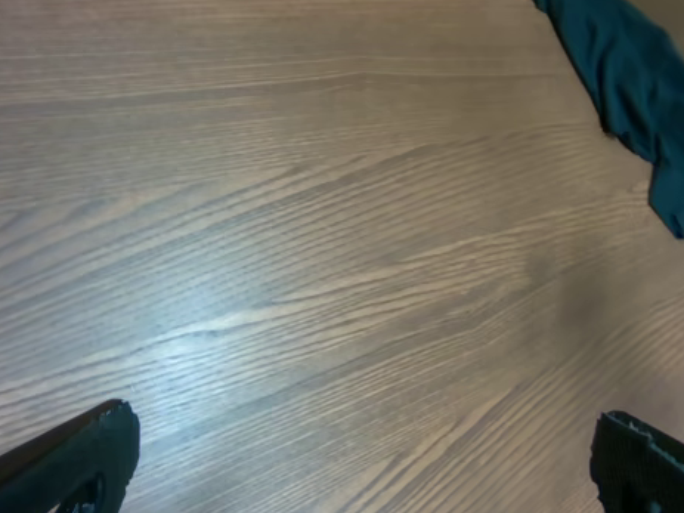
The surface at column 12, row 59 has a depth from the camera of 15.8 inches.
In camera coordinates, the surface at column 104, row 87 has a depth of 16.7 inches.
The distance between the lens and the surface at column 671, row 450 is 2.8 inches.
